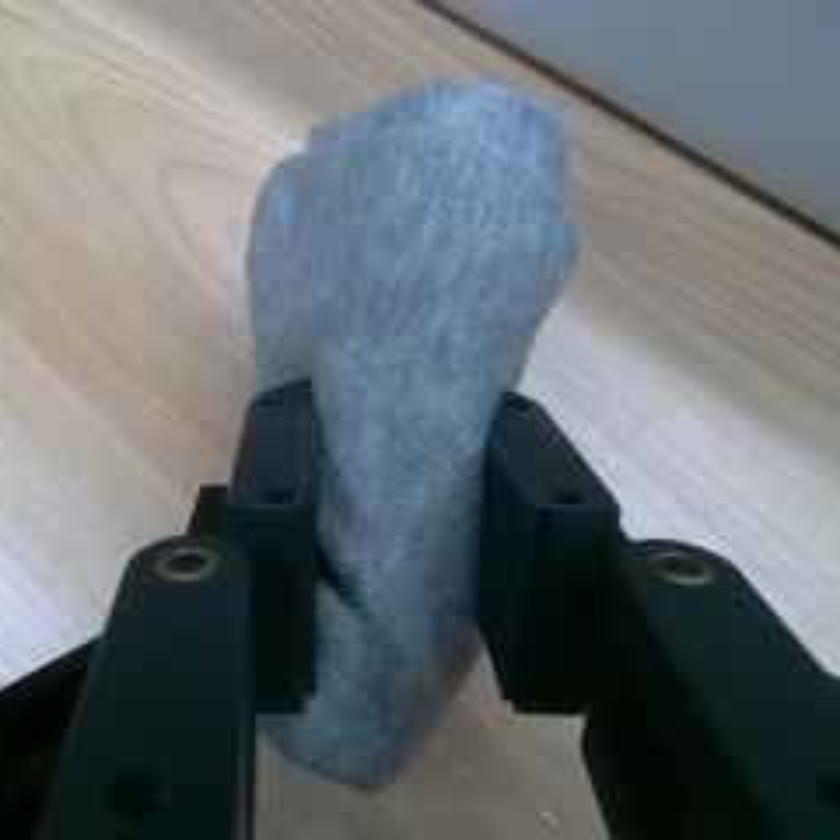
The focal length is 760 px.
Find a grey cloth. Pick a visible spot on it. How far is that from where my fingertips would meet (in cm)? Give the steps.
Where the fingertips would meet: at (384, 463), depth ≈ 11.2 cm
Grey cloth: at (414, 232), depth ≈ 8.5 cm
Ahead = object depth - fingertip depth = 8.5 - 11.2 = -2.7 cm
Right of the fingertips ≈ 0.1 cm
Down from the fingertips ≈ -2.7 cm
Total distance = √(ahead² + right² + down²) = √((-2.7)² + 0.1² + (-2.7)²) = 3.8 cm
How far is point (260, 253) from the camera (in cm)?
10.7
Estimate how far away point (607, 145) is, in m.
0.161
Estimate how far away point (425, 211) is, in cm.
8.5
